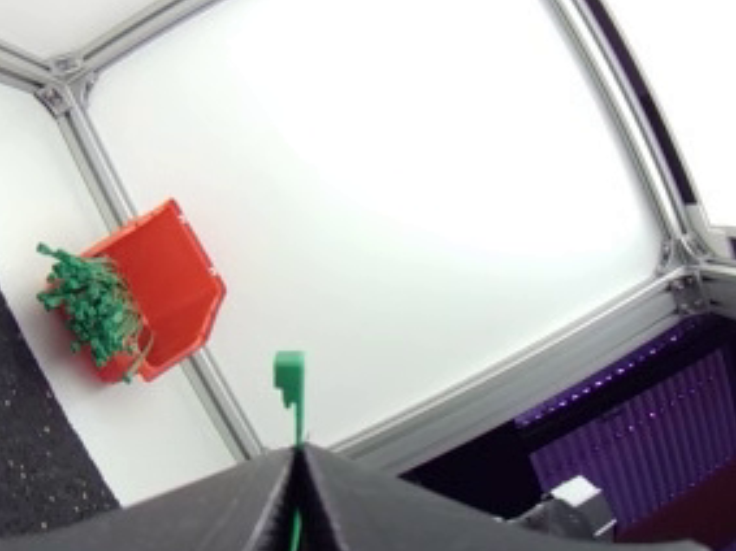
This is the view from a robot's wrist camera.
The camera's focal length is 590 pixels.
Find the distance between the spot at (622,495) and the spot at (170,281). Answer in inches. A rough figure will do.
Straight line: 108 in.
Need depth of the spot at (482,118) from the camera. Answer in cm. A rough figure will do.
About 84 cm from the camera.
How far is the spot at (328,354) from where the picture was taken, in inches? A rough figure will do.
34 in or so.
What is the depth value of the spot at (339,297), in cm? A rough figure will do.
Around 86 cm.
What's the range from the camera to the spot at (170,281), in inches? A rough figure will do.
Depth: 28 in.
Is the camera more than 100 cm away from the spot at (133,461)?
no
